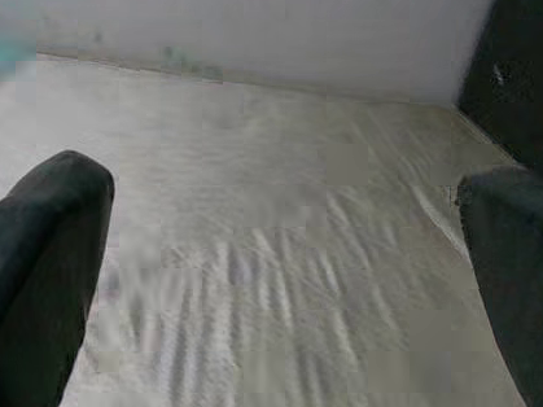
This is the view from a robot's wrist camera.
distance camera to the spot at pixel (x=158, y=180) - 89.8 cm
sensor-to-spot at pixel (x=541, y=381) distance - 8.2 cm
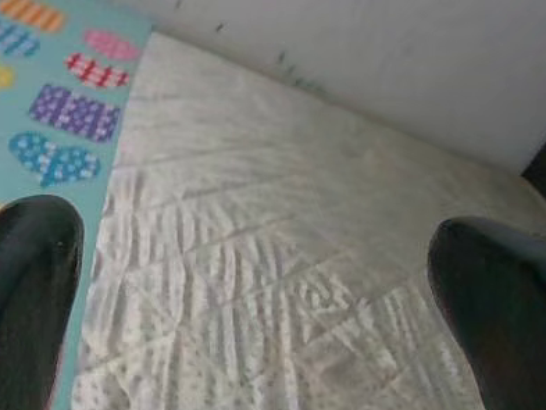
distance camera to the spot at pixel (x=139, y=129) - 93.7 cm
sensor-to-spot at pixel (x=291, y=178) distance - 105.0 cm
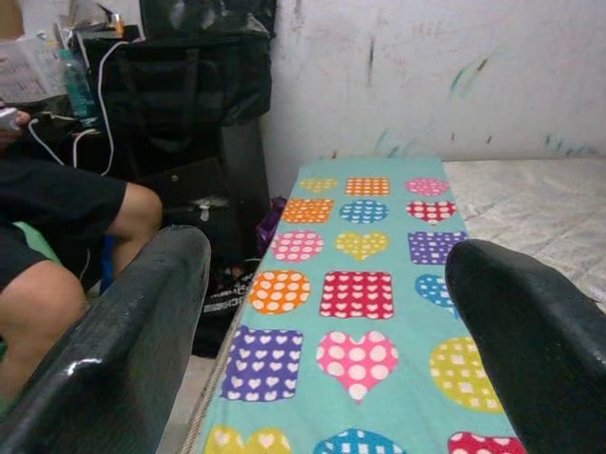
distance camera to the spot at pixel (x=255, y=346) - 63.3 cm
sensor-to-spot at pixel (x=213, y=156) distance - 106.0 cm
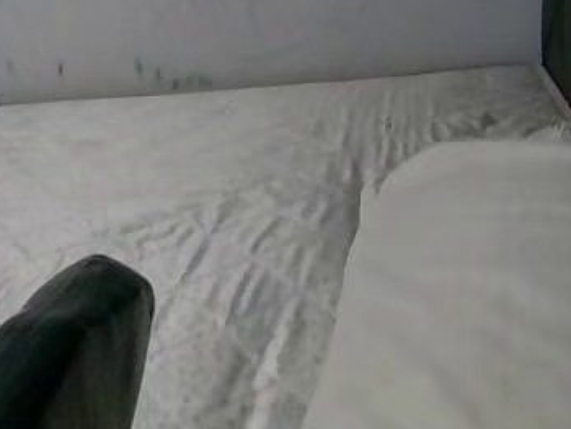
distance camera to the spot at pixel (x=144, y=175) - 103.6 cm
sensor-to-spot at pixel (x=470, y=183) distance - 50.9 cm
